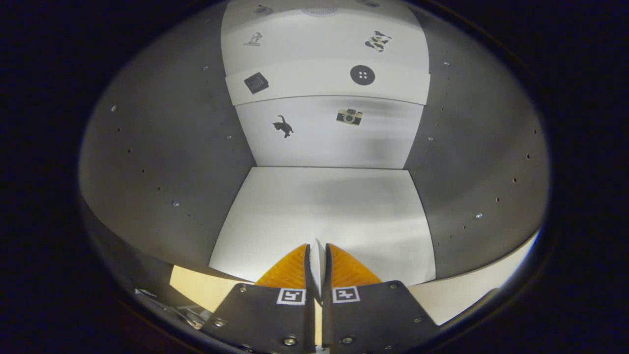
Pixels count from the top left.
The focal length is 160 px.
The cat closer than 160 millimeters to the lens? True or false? false
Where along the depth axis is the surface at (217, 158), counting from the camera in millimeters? 213
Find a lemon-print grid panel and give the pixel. lemon-print grid panel not found
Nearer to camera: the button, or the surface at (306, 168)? button
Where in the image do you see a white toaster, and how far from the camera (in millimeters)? not visible
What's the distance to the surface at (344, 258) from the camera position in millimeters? 114
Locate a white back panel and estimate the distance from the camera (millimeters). (329, 132), 265 millimeters
